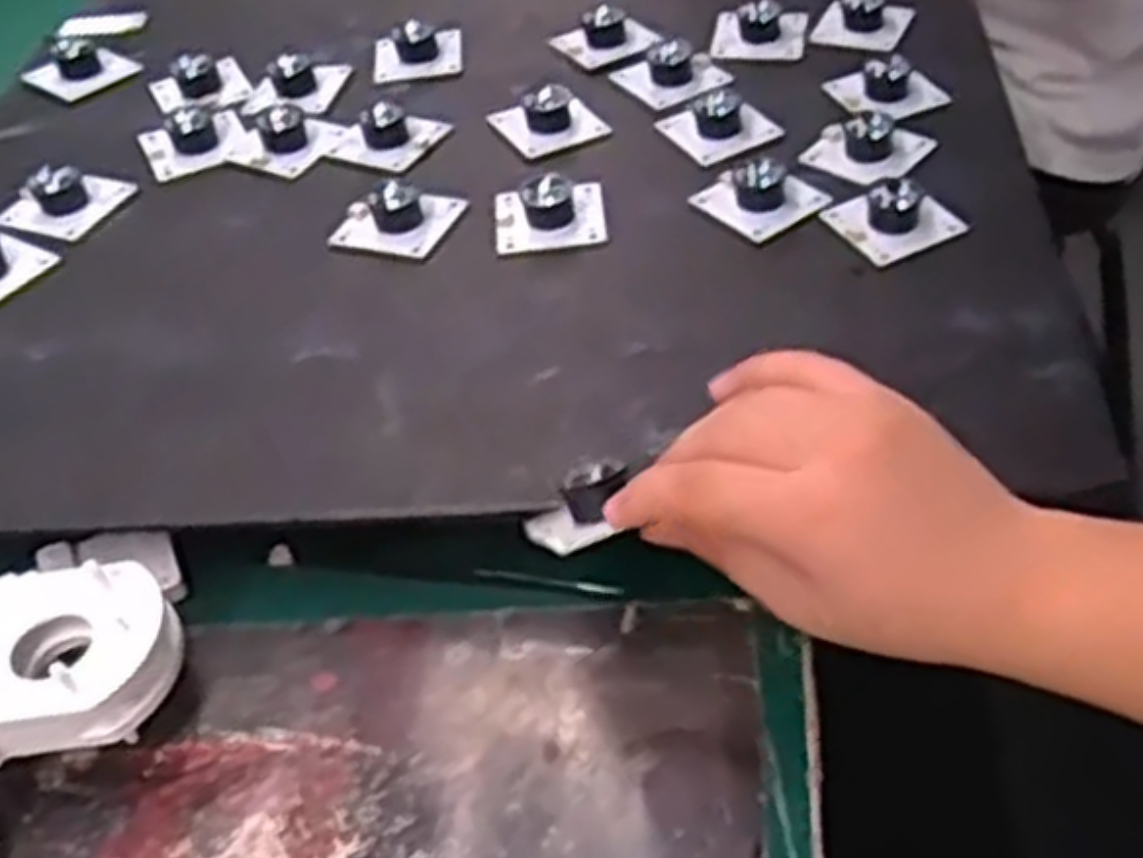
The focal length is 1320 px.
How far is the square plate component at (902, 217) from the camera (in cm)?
53.0
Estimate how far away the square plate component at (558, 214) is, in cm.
54.5
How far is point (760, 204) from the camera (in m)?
0.538
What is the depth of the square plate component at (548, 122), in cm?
60.0
